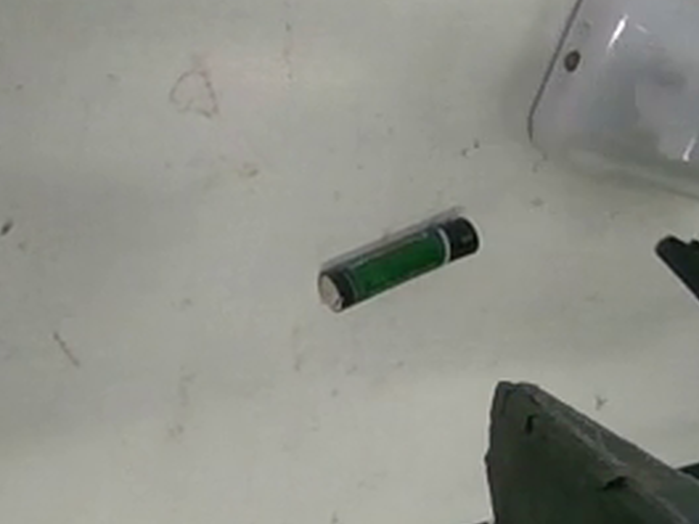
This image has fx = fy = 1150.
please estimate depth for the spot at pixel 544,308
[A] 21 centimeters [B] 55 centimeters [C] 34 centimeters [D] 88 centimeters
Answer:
[C] 34 centimeters
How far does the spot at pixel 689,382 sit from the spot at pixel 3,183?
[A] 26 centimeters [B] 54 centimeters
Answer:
[A] 26 centimeters
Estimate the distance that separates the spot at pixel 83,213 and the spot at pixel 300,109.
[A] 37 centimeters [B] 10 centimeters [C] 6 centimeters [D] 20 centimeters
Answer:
[C] 6 centimeters
